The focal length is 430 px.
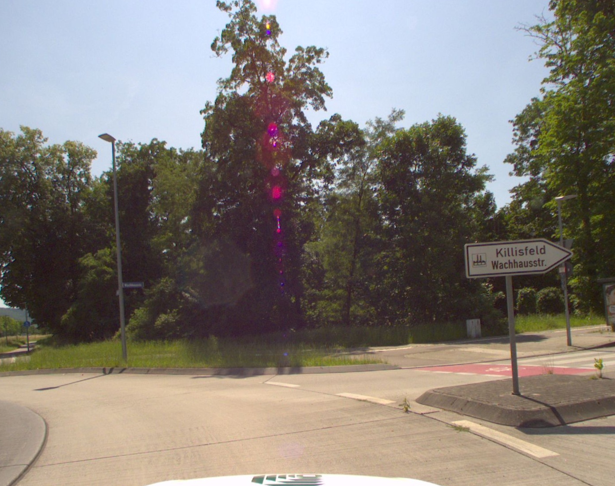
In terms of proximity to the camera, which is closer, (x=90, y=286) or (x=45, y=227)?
(x=90, y=286)

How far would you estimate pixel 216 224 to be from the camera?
2654 cm

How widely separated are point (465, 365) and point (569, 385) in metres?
5.42

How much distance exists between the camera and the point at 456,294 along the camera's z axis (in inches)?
963

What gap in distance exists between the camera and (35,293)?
46.3 m

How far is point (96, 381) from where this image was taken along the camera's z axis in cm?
1197

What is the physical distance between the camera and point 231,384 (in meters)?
10.2

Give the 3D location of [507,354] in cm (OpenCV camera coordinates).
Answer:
(655, 364, 1428)

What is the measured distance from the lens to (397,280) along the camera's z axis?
2560 centimetres

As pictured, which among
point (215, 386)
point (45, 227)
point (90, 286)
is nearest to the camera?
point (215, 386)

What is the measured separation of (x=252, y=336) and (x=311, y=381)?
1359 centimetres

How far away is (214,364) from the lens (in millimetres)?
13025

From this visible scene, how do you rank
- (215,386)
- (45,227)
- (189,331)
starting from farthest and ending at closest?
1. (45,227)
2. (189,331)
3. (215,386)

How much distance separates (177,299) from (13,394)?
21901 millimetres

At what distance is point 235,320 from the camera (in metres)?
26.2

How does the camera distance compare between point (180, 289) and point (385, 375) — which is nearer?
point (385, 375)

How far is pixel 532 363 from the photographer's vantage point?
456 inches

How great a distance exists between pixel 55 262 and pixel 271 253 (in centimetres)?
2792

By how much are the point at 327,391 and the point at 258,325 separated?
18.4 m

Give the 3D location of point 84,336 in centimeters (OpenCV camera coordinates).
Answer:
(-1992, 812, 3633)

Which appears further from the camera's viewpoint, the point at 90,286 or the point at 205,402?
the point at 90,286

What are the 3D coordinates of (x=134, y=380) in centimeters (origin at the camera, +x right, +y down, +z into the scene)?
(-498, 386, 1162)

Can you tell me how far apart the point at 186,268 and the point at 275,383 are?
2412cm
